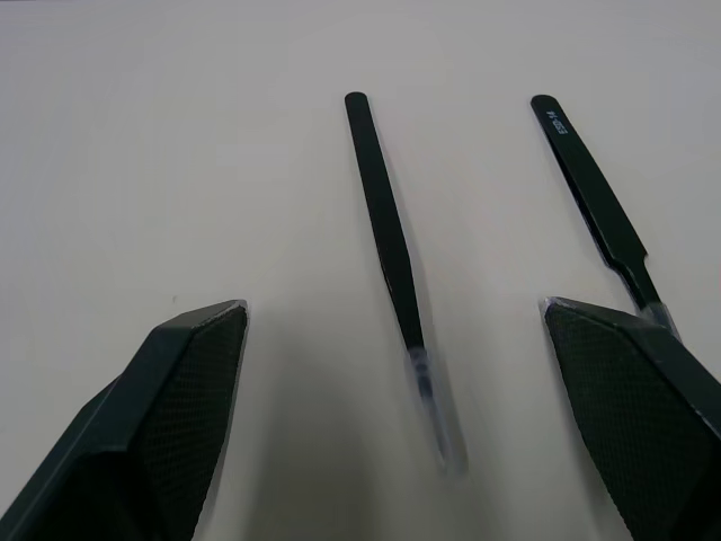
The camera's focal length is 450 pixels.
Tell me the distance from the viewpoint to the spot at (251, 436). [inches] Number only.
3.6
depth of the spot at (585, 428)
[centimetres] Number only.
8.0
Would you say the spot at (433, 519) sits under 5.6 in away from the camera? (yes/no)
yes
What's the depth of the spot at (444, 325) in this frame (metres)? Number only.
0.103
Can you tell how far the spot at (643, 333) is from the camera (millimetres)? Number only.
70
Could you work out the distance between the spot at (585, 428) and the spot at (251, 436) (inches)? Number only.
2.5
